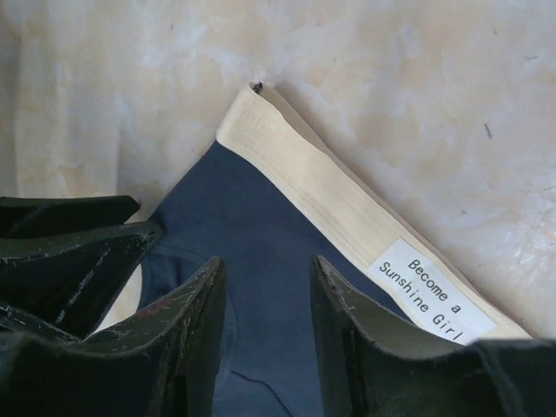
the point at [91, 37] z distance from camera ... 247 mm
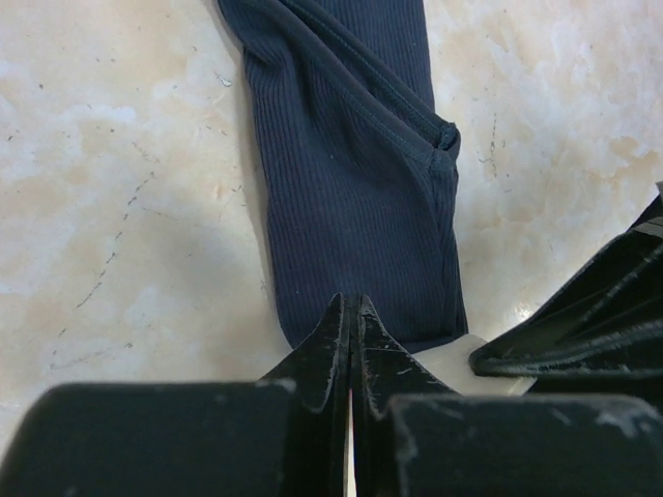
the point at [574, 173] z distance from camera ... 245 mm
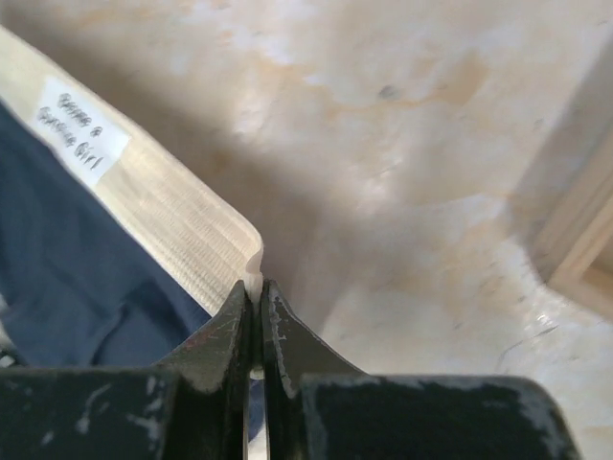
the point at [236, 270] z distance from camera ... 145 mm
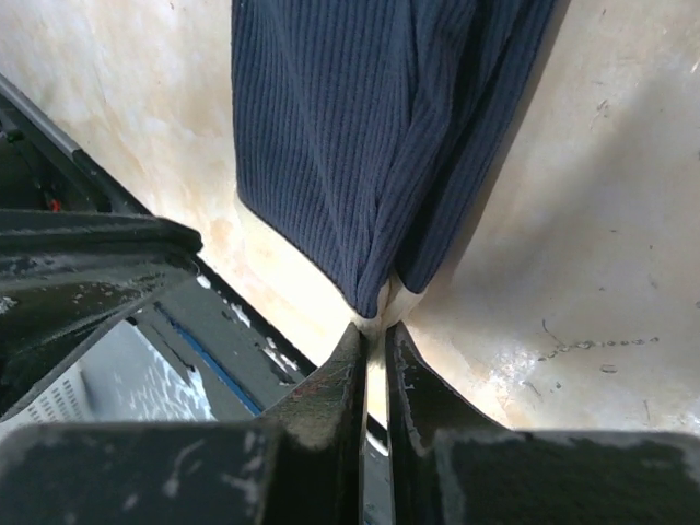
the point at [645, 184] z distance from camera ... 89 mm
